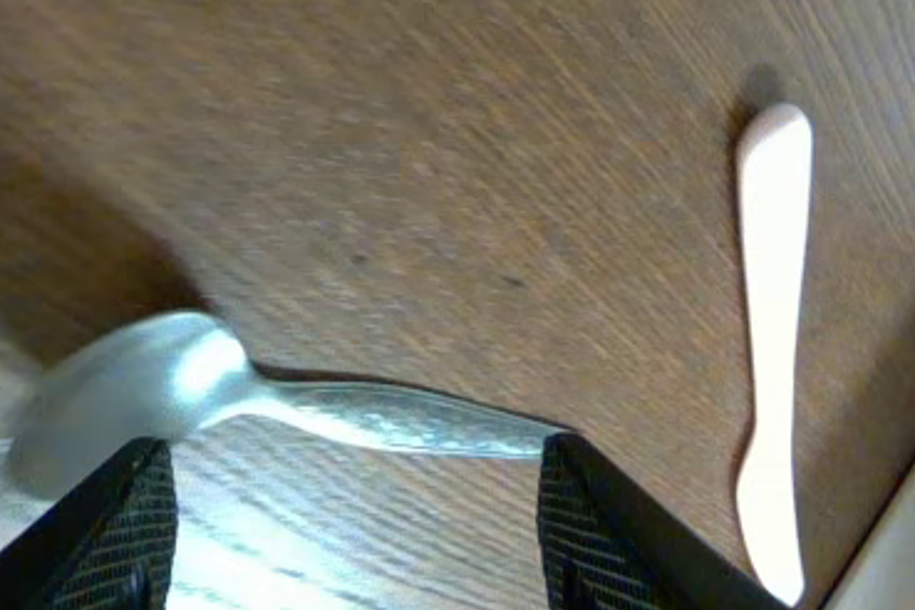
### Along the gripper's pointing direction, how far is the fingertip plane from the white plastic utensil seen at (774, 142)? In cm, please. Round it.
10 centimetres

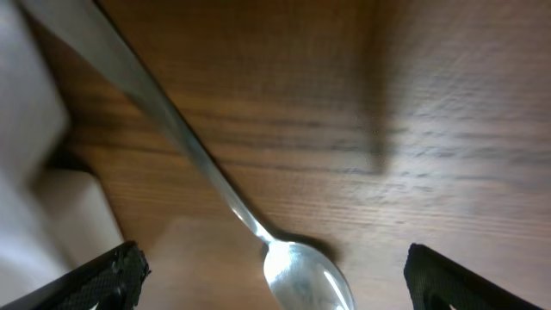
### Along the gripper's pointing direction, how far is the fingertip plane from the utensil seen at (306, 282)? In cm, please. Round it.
3 centimetres

